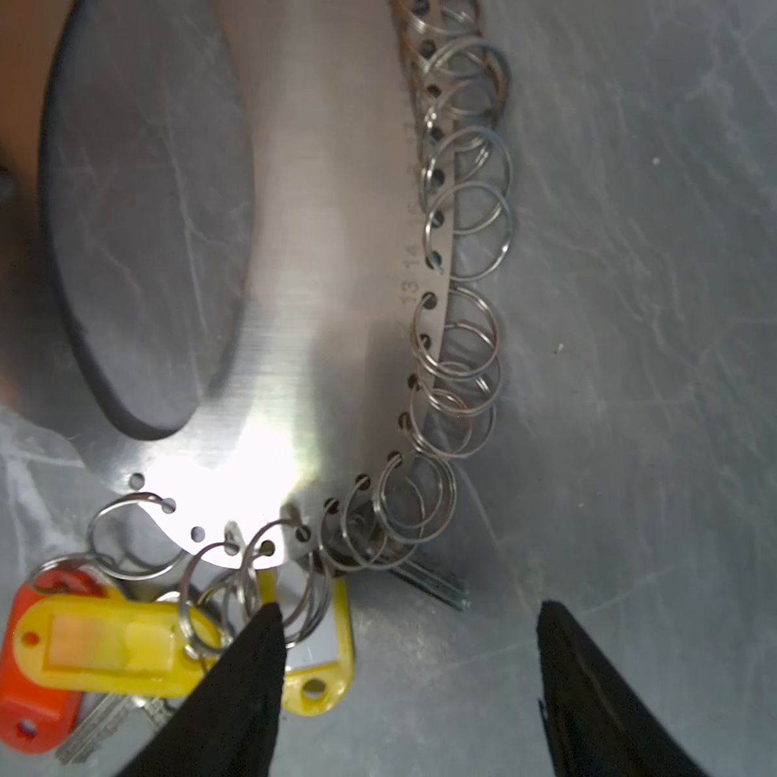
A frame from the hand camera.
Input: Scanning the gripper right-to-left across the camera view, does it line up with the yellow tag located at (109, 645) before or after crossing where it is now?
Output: After.
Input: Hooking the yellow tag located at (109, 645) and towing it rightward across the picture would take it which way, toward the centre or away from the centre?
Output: Toward the centre.
